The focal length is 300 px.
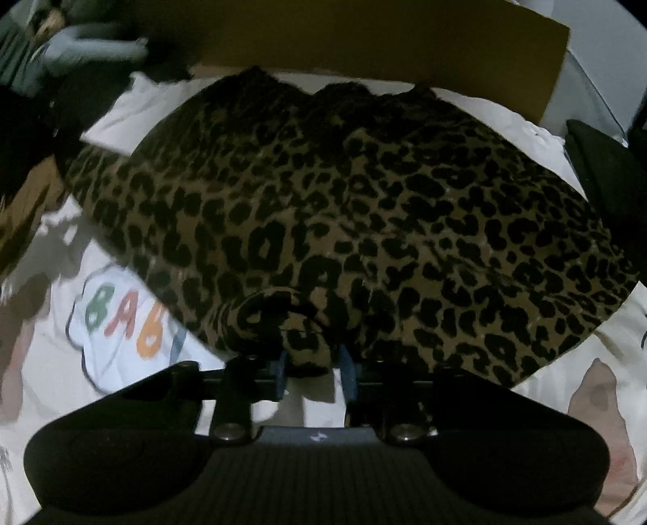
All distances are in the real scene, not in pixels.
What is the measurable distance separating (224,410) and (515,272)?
0.740 ft

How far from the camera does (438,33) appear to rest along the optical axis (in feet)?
1.11

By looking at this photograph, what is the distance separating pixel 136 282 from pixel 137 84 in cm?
43.7

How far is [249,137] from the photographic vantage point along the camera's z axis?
0.972ft

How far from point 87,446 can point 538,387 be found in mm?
236

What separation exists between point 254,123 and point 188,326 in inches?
9.18

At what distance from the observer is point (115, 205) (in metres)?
0.20

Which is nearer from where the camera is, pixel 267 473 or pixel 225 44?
pixel 267 473

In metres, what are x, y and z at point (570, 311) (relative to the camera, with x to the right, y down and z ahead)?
(0.191, 0.028, 0.177)

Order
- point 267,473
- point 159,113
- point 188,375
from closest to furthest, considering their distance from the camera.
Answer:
point 267,473
point 188,375
point 159,113

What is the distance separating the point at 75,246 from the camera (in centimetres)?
23.6

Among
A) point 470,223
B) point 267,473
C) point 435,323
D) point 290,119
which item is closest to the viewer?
point 267,473

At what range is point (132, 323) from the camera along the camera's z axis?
194 millimetres

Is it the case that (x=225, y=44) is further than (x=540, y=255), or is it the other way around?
(x=225, y=44)

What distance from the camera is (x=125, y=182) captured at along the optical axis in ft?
0.67

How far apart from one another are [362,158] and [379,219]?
0.233ft

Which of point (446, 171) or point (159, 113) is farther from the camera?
point (159, 113)

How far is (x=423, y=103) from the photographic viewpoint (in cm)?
32.7

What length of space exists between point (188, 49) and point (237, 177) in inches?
21.75

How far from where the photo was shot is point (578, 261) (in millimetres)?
202

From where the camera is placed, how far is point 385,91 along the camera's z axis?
0.38 meters

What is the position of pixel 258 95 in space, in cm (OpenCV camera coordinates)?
(-7.8, -22.0, 32.8)

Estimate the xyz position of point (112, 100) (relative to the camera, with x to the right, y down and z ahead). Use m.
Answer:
(-0.359, -0.298, 0.369)
